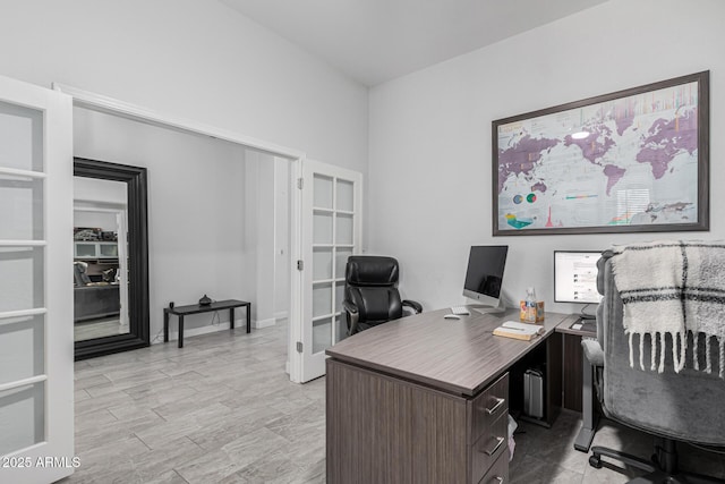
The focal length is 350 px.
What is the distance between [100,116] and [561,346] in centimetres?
506

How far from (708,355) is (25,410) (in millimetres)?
2966

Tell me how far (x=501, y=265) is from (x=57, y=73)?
2817mm

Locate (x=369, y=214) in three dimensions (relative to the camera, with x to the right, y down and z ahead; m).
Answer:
(0.08, -0.30, 3.97)

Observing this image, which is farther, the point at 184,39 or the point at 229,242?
the point at 229,242

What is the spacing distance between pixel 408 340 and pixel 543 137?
2043mm

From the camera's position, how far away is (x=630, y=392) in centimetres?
145

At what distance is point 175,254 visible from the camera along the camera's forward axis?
15.1ft

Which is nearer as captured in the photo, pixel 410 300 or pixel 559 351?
pixel 559 351

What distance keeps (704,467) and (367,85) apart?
4.01 m

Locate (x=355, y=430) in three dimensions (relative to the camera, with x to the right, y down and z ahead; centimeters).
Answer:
(-3, 78, 147)

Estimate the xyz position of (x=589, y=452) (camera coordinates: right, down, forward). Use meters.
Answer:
(1.32, 1.22, 2.05)

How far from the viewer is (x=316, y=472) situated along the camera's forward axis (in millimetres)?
1878

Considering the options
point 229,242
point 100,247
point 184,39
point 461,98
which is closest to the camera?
point 184,39

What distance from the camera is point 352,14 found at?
2699 mm

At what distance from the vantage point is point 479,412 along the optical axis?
4.13ft

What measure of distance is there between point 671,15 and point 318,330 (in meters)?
3.56

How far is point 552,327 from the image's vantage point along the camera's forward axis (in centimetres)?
219

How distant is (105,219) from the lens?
399 cm

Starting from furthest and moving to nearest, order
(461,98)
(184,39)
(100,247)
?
1. (100,247)
2. (461,98)
3. (184,39)

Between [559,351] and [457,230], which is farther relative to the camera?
[457,230]

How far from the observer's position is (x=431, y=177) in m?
3.46

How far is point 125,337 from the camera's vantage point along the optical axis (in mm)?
4035
